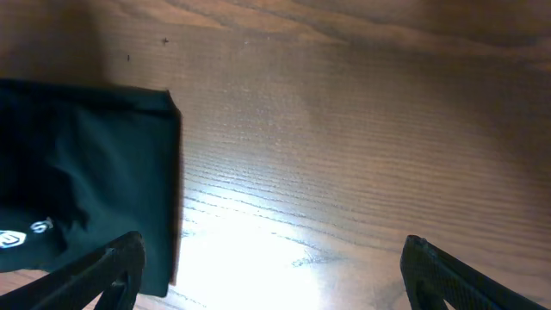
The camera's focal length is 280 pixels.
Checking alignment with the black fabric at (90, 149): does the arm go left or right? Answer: left
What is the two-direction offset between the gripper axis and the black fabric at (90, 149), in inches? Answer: left by 6.8 inches, then down by 1.3 inches
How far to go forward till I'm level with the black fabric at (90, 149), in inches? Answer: 6.5 inches
